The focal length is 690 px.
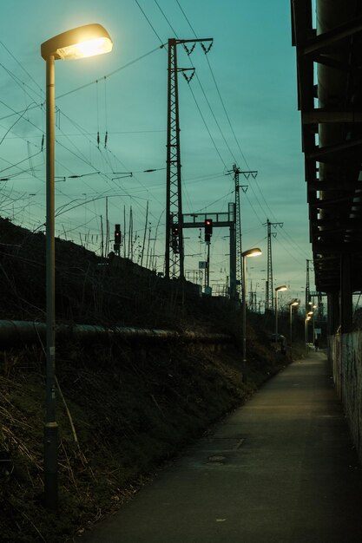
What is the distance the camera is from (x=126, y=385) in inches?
573

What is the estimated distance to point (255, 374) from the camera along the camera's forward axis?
3669 centimetres

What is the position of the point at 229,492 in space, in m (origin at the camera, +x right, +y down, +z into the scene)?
(0.68, 3.11, 9.73)

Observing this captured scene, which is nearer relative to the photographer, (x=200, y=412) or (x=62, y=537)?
(x=62, y=537)

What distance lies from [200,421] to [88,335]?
4.52m

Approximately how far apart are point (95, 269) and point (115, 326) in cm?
227

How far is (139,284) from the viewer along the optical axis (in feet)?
66.7

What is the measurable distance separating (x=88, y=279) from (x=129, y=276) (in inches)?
137

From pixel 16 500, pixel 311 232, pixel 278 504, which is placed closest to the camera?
pixel 16 500

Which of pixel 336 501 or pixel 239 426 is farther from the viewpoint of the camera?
pixel 239 426

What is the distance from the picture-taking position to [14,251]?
1450 centimetres

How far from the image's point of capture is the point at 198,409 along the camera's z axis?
18312 millimetres

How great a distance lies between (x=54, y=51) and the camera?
8.01m

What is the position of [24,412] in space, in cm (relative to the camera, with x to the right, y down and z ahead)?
(-209, 188, 924)

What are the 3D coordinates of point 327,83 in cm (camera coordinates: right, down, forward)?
(259, -332, 1221)

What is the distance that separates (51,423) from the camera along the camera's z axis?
791cm

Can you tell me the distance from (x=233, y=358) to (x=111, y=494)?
2742 cm

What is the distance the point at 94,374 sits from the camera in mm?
13297

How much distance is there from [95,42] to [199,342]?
22.3 meters

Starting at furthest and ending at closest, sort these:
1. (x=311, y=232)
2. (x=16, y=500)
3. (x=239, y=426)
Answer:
(x=311, y=232)
(x=239, y=426)
(x=16, y=500)

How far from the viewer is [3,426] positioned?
825 centimetres

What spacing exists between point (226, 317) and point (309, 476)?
1246 inches

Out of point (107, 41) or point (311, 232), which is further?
point (311, 232)
